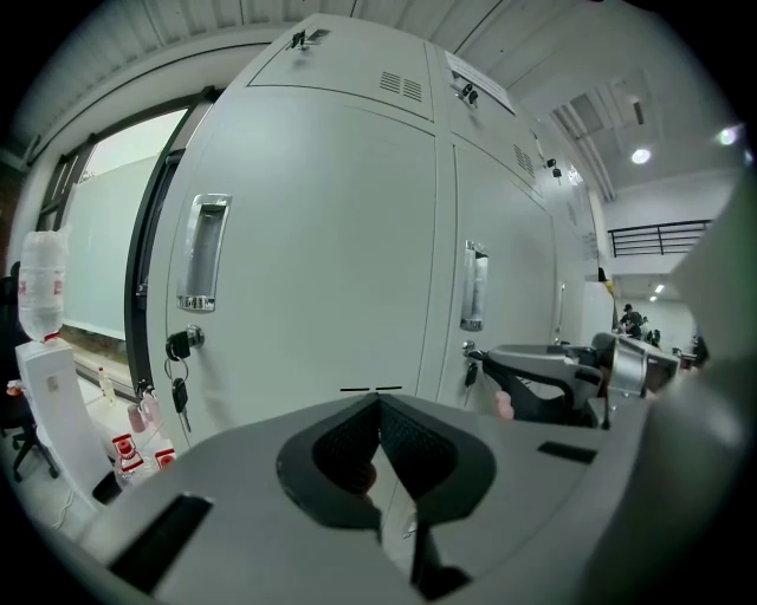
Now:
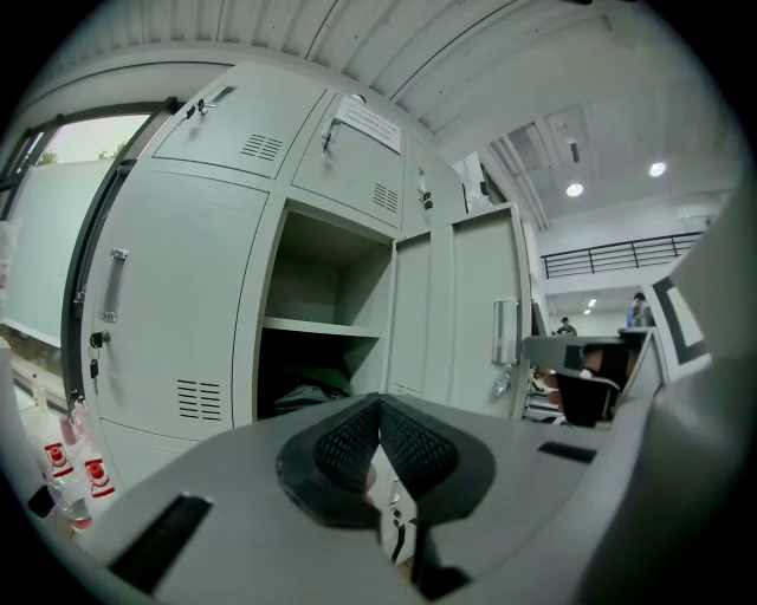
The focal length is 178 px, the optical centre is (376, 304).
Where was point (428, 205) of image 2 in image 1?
[557, 172]
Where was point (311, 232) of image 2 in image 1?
hidden
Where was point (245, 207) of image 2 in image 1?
[414, 146]
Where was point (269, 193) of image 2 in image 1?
[434, 135]
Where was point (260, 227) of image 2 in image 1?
[438, 172]
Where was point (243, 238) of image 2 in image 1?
[423, 182]
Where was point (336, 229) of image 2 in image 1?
hidden
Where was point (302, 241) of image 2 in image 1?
hidden
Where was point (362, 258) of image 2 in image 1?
hidden
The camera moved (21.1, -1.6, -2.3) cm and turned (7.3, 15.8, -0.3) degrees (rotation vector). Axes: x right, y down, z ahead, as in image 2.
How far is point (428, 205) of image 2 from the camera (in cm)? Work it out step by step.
In image 1: (557, 172)
Lens distortion: too large to triangulate
Depth by eye: about 43.6 cm
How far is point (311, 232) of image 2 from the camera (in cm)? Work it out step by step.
In image 1: hidden, so can't triangulate
Depth by eye: about 42.9 cm
